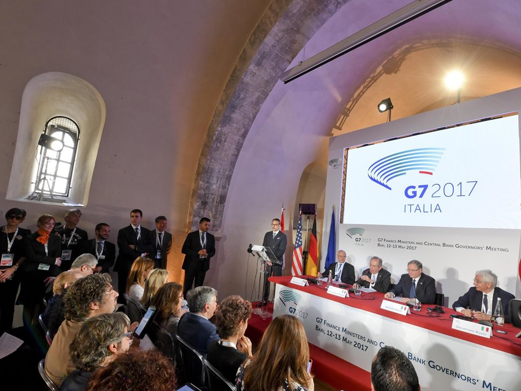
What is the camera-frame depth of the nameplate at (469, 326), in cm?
208.8
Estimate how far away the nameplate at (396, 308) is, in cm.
249.8
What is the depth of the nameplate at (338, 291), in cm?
304.4
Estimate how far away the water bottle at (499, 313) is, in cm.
241.7
